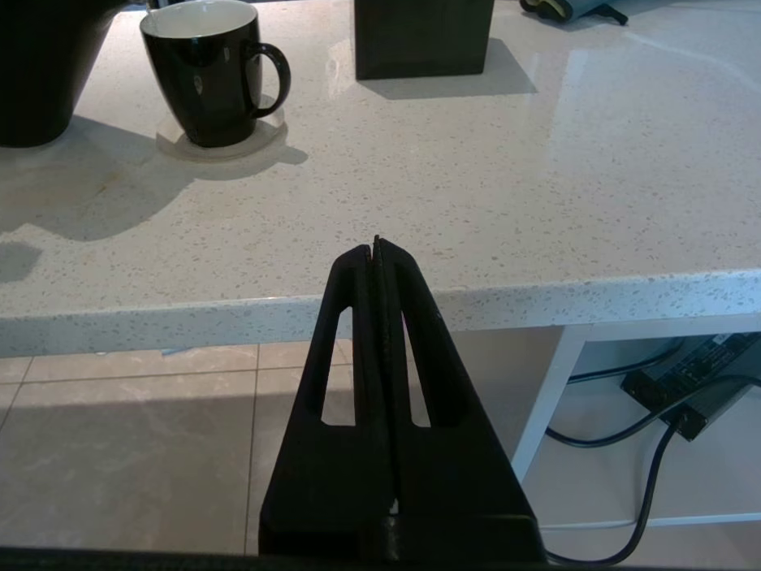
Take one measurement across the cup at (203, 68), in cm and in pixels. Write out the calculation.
True size ≈ 9.0 cm
Endpoints: (159, 86), (268, 43)
Apparent size = √((268 - 159)² + (86 - 43)²) = 117 px
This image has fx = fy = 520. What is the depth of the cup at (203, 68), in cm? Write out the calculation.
Distance = focal length · true size / apparent size = 520 · 9.0 / 117 = 40.0 cm
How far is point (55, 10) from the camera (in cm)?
36.5
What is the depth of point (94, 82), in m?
0.546
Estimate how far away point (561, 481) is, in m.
0.658
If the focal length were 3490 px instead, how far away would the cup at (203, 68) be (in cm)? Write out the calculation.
Distance = focal length · true size / apparent size = 3490 · 9.0 / 117 = 268.5 cm
